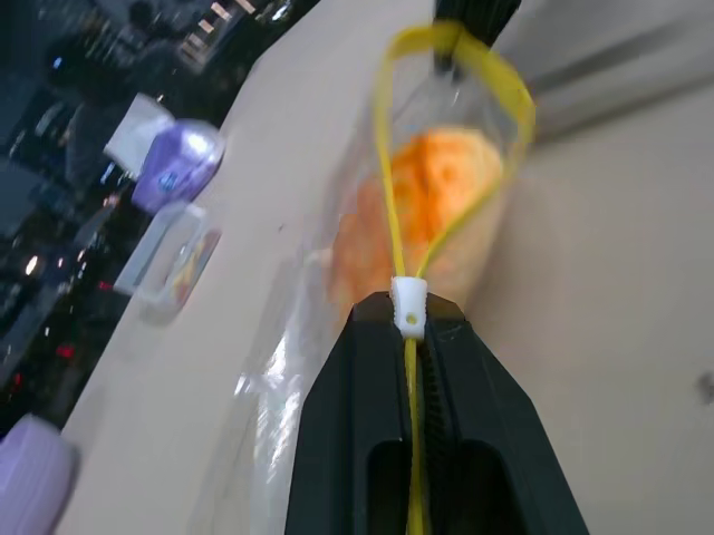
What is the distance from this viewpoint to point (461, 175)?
0.431 feet

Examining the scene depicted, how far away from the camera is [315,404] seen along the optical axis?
67 millimetres

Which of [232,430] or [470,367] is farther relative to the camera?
[232,430]

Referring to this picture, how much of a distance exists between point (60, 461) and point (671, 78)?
46.7 centimetres

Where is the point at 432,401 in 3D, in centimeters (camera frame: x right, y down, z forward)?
(1.2, 2.1, 6.9)

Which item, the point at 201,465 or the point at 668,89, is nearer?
the point at 668,89

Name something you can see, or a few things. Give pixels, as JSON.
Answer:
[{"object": "crinkly clear plastic bag", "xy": [279, 367]}]

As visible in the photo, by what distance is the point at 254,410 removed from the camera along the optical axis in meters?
0.232

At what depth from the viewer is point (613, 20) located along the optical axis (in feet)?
0.620

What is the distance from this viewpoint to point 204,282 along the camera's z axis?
16.00 inches

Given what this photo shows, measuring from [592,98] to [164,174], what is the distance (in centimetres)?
53.1

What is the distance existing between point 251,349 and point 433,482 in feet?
0.713

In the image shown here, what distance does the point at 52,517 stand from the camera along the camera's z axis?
0.355 meters

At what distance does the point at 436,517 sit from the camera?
0.067m

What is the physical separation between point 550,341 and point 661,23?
13.6 cm

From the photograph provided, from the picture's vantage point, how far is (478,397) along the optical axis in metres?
0.065

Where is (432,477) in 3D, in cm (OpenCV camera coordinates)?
(1.1, 3.2, 6.8)

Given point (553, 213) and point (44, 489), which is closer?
point (553, 213)
